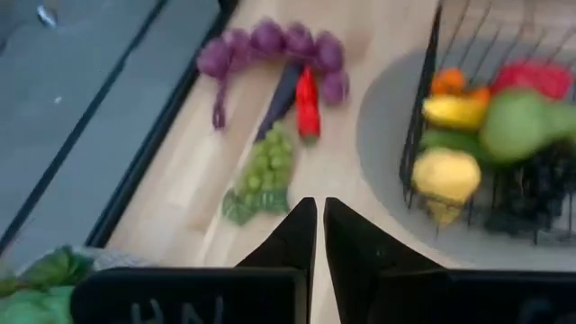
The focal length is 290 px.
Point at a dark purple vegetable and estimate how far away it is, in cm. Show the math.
Position in the image: (283, 98)
Endpoints: (270, 128), (298, 62)
Apparent span = √((298 − 270)² + (128 − 62)²) = 72 px
Actual span ≈ 12.7 cm
Depth = focal length × actual span / apparent span = 290 × 12.7 / 72 = 51.2 cm
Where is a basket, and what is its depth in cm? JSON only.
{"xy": [489, 32], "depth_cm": 52.8}
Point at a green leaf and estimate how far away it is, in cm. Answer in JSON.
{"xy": [238, 211], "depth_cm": 40.1}
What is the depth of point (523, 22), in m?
0.524
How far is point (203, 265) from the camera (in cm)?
41.2
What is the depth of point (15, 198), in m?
1.514
